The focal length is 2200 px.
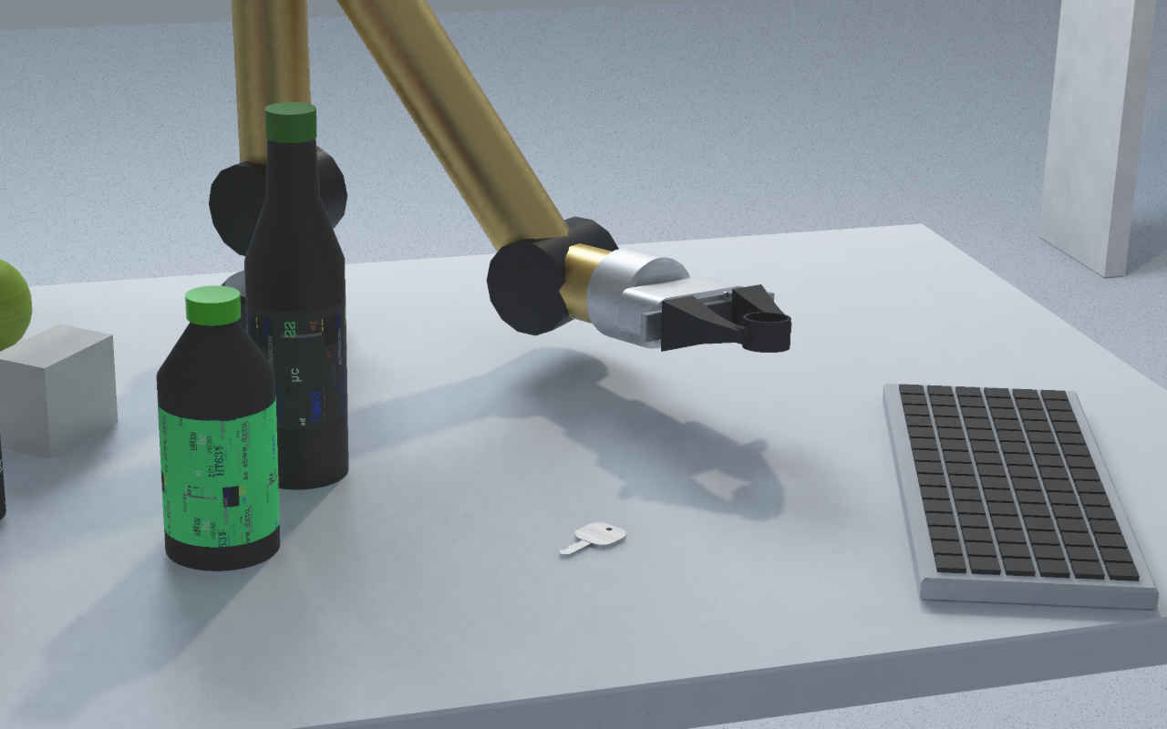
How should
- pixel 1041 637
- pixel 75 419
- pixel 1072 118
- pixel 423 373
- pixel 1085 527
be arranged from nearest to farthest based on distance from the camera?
pixel 1041 637
pixel 1085 527
pixel 75 419
pixel 423 373
pixel 1072 118

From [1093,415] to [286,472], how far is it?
0.55 m

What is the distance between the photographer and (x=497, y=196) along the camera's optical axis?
1.51 metres

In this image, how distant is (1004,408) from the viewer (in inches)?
57.04

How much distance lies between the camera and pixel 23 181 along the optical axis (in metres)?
4.32

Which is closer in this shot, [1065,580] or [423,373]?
[1065,580]

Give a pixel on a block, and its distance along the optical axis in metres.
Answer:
(56,390), 1.372 metres

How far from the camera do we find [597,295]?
1.47m

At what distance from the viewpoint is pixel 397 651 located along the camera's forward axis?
3.781 ft

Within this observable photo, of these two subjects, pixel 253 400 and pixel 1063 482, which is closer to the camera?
pixel 253 400

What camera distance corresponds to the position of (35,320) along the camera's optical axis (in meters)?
1.62

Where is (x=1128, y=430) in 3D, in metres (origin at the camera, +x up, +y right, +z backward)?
(-0.044, 0.361, -1.460)

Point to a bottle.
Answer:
(300, 304)

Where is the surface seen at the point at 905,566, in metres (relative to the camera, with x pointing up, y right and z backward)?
(-0.116, 0.185, -1.260)

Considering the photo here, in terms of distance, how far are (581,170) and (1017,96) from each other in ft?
4.10

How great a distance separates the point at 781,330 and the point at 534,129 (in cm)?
344.3

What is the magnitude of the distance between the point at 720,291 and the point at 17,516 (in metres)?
0.47

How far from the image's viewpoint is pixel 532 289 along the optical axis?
152.0cm

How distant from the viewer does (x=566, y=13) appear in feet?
19.48
